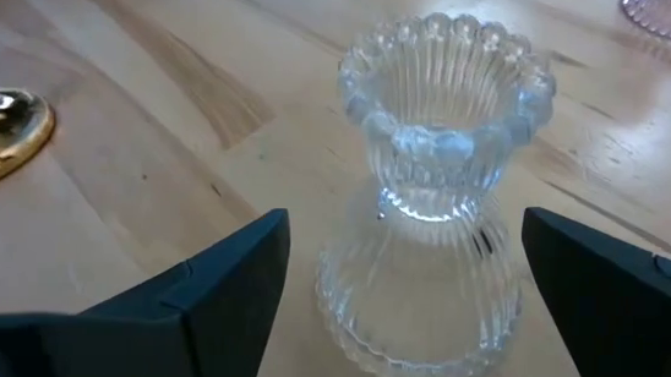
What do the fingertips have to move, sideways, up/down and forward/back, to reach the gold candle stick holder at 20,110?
Left 7.0 in / up 0.5 in / forward 3.3 in.
